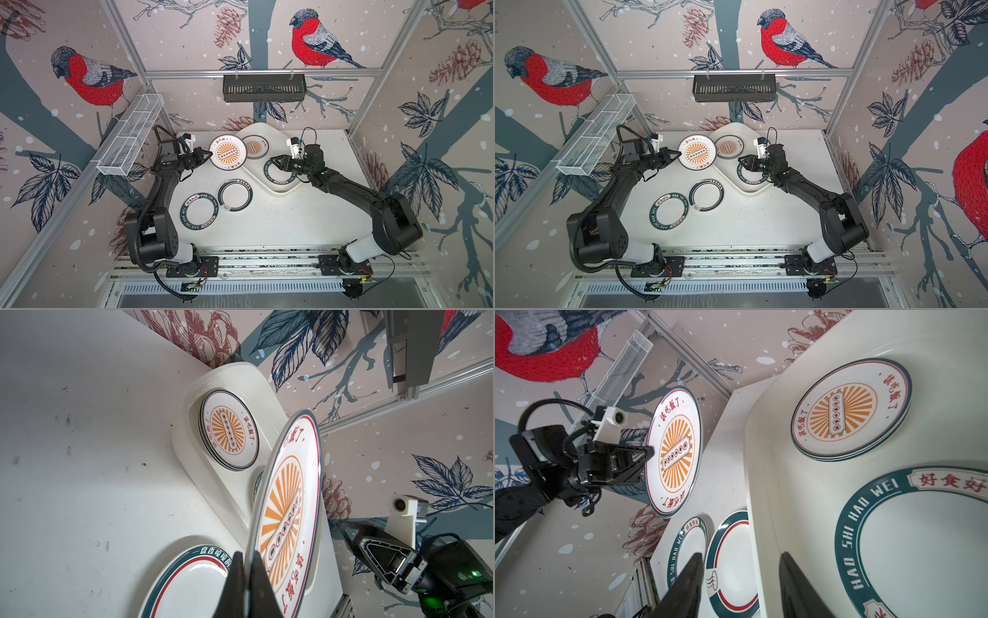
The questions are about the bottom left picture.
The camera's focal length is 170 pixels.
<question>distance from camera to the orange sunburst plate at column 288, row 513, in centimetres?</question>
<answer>16.4 centimetres</answer>
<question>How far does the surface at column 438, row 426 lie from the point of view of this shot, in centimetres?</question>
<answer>64.2 centimetres</answer>
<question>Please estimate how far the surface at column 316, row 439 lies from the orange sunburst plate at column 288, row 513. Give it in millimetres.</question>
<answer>76 millimetres</answer>
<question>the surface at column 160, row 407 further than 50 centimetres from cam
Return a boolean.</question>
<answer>False</answer>
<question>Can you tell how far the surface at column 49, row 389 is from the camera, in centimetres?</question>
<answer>20.9 centimetres</answer>
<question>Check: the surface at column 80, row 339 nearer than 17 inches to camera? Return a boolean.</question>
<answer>True</answer>
